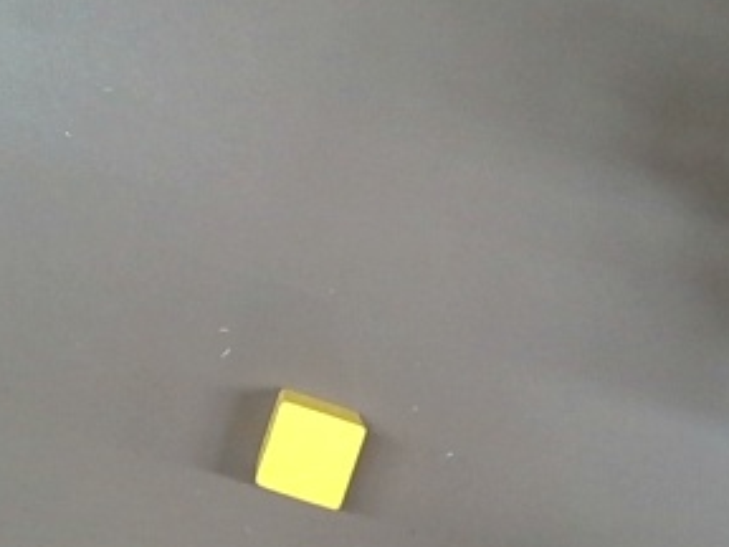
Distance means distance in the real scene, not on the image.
How far do you reckon the point at <512, 24> is from the point at <135, 497>?
=> 35.5 centimetres.
Need depth of the block at pixel <312, 452> from the camera.
=> 53.0 centimetres.
Tell me the distance from the camera to the point at <249, 143>.
=> 57.1 centimetres.
please estimate depth for the point at <59, 388>
=> 56.5 centimetres.
Find the depth of the point at <512, 24>.
=> 58.3 centimetres.
Find the real distance, not the image one, between the block at pixel <312, 452> and the point at <249, 143>.
=> 18.1 centimetres.
Estimate the camera's range to the point at <135, 497>.
=> 57.1 centimetres.
Is the point at <388, 295> nearer than 26 centimetres to the camera or not? Yes or no?
=> No.
